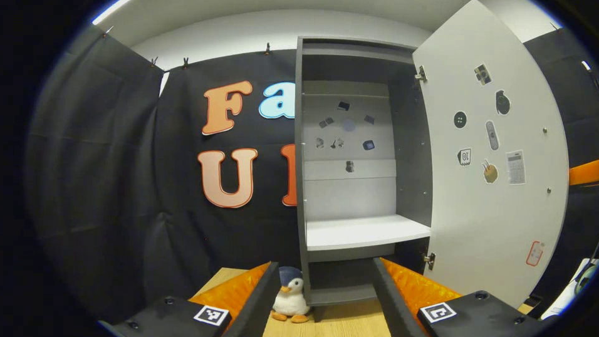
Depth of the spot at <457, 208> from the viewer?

33.3 centimeters

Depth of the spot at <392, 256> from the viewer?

64.7 centimeters

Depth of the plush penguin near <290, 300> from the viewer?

48.1 centimeters

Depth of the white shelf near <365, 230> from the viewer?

51.8 centimeters

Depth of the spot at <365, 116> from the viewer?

75.3 centimeters

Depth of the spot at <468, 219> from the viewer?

29.1 centimeters

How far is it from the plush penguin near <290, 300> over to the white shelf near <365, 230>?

33.6 centimeters

